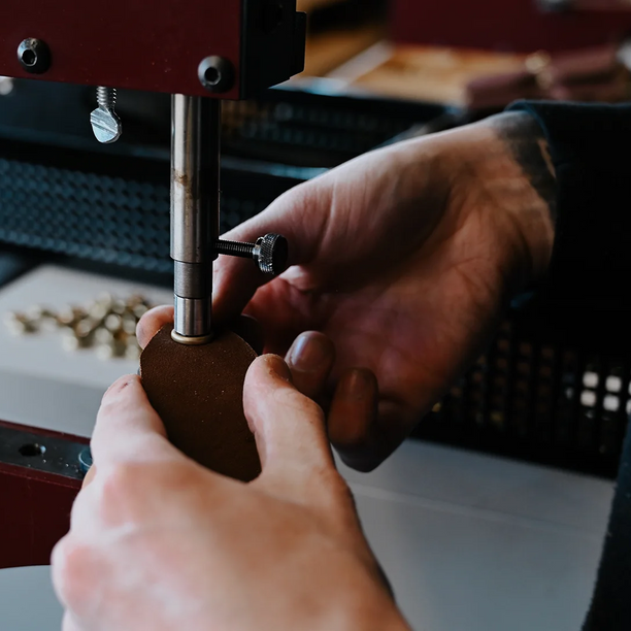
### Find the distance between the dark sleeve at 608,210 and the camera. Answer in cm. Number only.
83.6

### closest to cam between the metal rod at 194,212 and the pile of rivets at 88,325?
metal rod

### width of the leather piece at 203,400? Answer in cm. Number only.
4.9

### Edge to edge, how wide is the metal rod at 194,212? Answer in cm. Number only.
2.1

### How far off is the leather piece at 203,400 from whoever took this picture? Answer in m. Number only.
0.660

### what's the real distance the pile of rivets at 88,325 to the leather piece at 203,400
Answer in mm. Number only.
366

